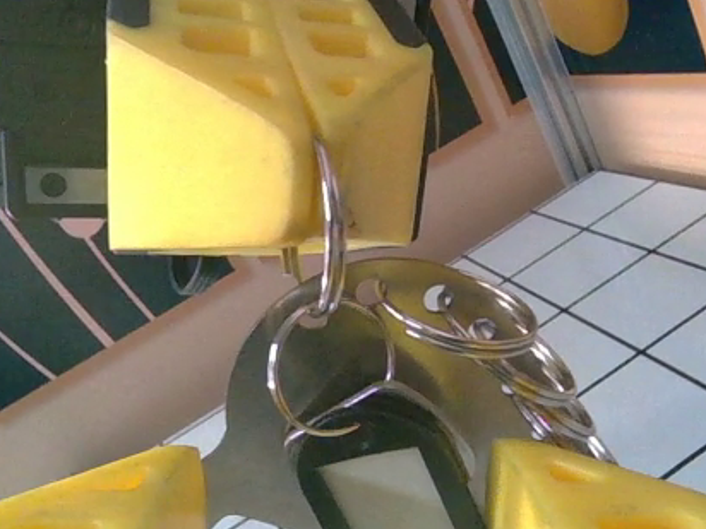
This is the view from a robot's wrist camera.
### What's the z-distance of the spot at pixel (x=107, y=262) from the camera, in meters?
~0.737m

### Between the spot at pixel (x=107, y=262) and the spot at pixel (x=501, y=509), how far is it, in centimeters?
~71.0cm

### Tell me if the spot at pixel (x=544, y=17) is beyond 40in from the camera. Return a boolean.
false

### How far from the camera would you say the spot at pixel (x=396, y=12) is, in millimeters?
~124mm

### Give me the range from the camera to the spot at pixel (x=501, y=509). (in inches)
~3.5in

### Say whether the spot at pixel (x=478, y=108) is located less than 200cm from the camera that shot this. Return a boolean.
true

